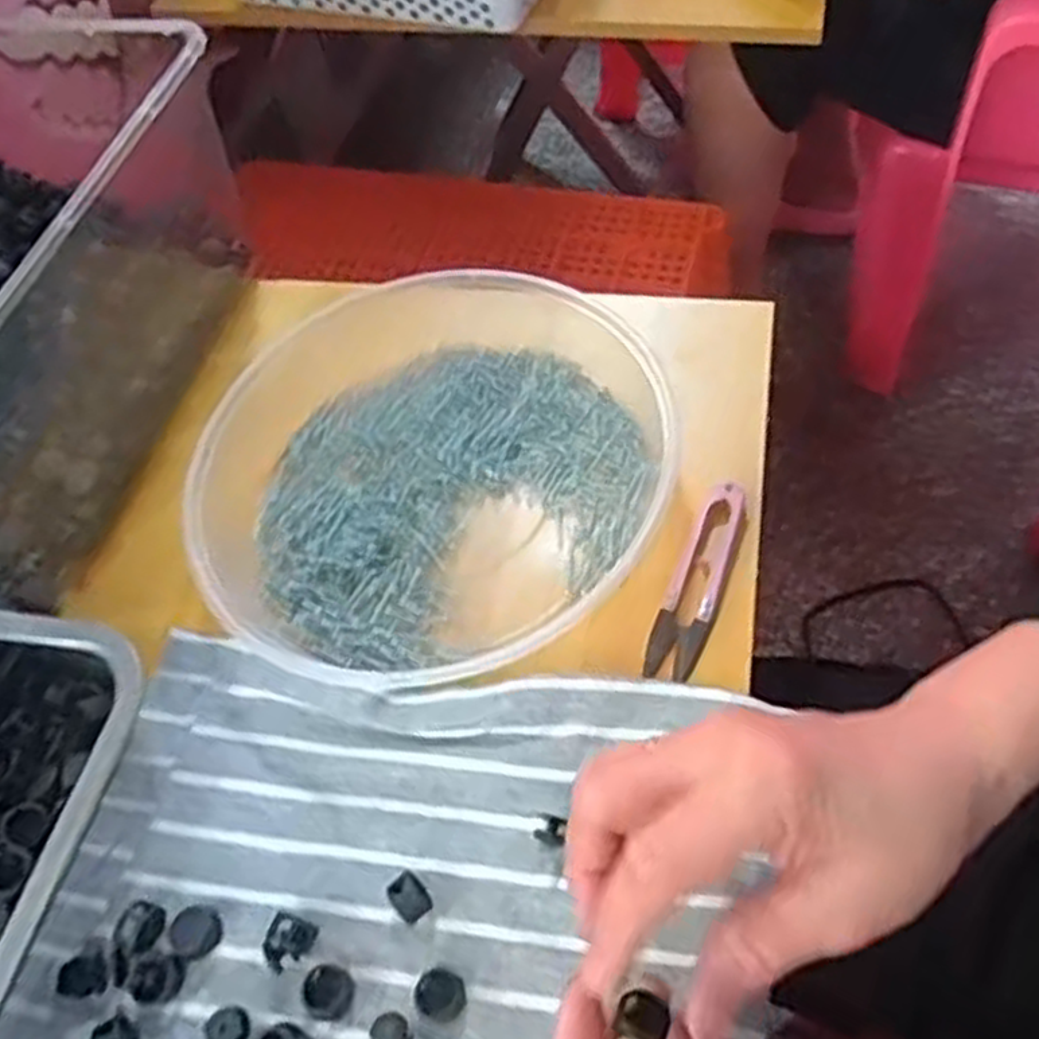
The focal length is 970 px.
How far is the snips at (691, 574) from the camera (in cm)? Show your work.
Edges: (732, 482), (661, 678)
Physical span ≈ 9.5 cm
Apparent span = √((732 − 661)² + (678 − 482)²) = 208 px
Distance = focal length × physical span / apparent span = 970 × 9.5 / 208 = 44.3 cm
